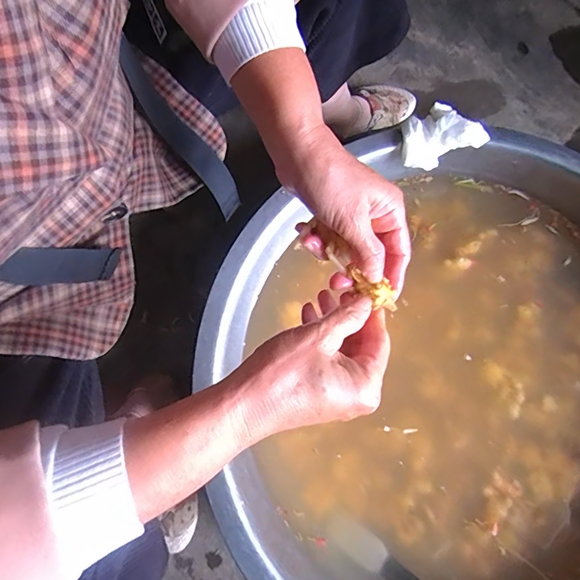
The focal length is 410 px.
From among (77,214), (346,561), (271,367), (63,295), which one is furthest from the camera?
(346,561)

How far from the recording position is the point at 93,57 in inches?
8.25

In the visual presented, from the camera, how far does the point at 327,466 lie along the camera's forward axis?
1.871 feet

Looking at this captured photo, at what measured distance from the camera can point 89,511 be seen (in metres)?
0.21

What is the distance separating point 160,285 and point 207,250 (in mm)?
97

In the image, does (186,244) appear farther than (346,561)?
Yes

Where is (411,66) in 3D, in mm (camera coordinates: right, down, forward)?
(234, -432, 746)

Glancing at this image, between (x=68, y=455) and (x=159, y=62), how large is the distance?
33.2cm

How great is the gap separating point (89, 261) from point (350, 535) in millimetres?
470

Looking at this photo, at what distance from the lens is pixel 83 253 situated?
1.023 feet

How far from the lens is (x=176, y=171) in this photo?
43.8 centimetres

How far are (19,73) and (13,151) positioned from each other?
0.03 m

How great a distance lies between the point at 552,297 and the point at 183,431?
56.4cm

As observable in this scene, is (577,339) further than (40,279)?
Yes

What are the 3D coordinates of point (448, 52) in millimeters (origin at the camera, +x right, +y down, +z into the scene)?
(311, -467, 753)

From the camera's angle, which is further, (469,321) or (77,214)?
(469,321)

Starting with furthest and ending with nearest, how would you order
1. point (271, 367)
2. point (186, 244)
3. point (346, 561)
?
point (186, 244) > point (346, 561) > point (271, 367)

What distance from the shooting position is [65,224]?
0.954 feet

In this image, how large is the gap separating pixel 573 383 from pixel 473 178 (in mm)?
318

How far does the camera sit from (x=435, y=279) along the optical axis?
1.964ft

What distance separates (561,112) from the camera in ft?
2.36

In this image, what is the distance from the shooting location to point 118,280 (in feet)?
1.22

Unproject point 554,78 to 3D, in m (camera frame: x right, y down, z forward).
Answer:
(0.511, -0.410, 0.739)
